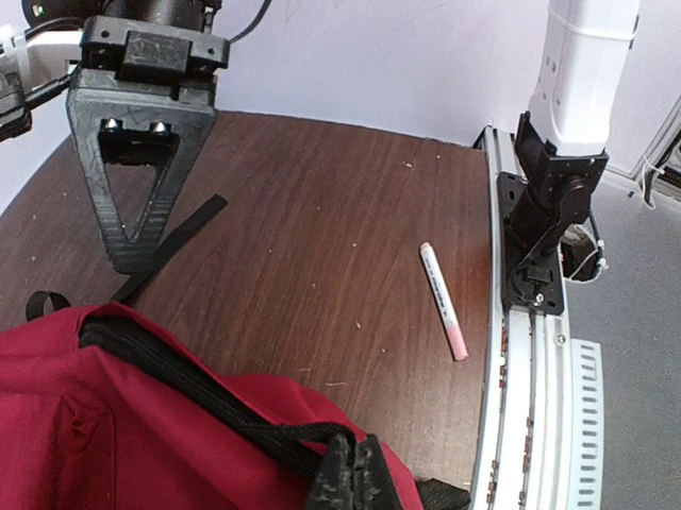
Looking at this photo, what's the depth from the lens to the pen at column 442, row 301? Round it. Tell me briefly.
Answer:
The depth is 0.32 m.
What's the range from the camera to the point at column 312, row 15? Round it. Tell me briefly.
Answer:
Around 0.41 m.
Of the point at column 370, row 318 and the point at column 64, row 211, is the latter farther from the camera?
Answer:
Yes
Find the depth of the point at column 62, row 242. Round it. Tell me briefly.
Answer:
About 0.35 m.
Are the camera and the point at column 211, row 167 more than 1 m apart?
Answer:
No
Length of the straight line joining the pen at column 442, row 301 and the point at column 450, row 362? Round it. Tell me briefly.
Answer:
I'd say 0.06 m.
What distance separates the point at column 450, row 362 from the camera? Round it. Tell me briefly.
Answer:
It's about 0.30 m away.
